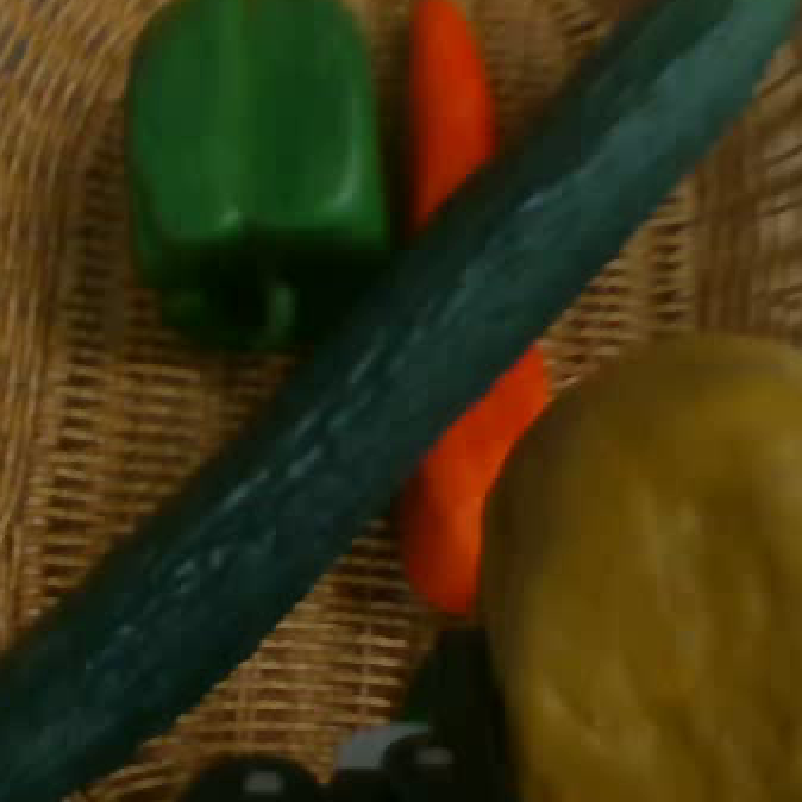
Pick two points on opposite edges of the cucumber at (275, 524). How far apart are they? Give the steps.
Physical span ~ 3.3 cm
Edges: (213, 462), (323, 572)
Span in the image = sqrt((323 - 213)**2 + (572 - 462)**2) = 156 px
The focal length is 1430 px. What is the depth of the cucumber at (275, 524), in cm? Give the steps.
Depth = focal length * physical span / span in the image = 1430 * 3.3 / 156 = 30.2 cm
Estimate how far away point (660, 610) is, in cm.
14.8
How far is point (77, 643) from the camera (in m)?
0.281
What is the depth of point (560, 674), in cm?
14.9
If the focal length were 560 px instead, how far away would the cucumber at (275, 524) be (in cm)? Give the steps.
Depth = focal length * physical span / span in the image = 560 * 3.3 / 156 = 11.8 cm
